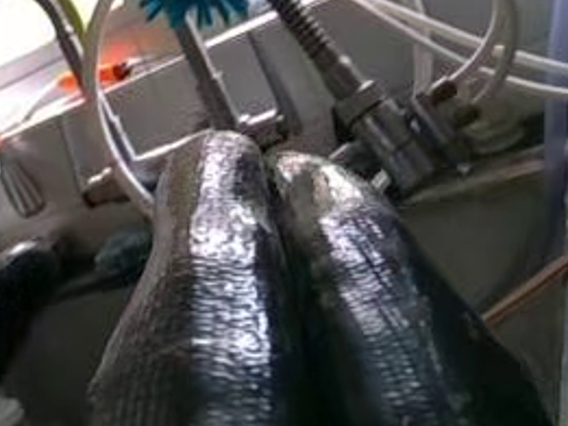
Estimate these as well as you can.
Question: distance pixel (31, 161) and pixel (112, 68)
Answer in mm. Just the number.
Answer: 117

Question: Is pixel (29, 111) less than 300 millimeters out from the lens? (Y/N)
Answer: N

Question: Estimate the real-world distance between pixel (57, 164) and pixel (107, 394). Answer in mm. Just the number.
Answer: 688

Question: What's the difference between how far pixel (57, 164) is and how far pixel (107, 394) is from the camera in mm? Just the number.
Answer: 661

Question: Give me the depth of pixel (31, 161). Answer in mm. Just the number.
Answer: 739

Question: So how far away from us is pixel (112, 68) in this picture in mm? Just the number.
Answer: 701

